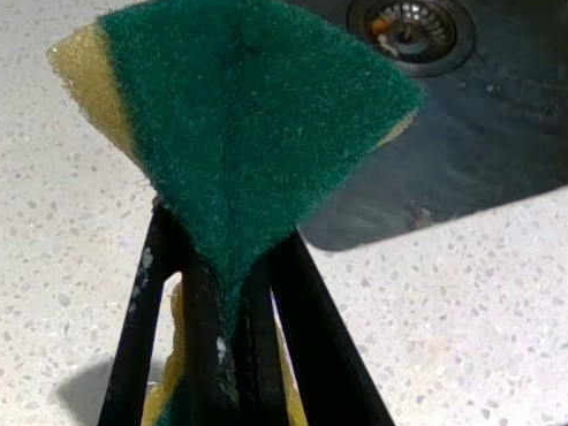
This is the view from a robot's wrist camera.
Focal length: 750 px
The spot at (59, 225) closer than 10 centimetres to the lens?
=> no
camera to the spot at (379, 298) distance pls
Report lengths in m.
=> about 0.274 metres
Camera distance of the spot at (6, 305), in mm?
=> about 231 millimetres
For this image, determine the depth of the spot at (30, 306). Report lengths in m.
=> about 0.233 metres
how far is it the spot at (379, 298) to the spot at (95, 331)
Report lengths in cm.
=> about 10.2 centimetres
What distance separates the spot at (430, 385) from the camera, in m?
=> about 0.263 metres
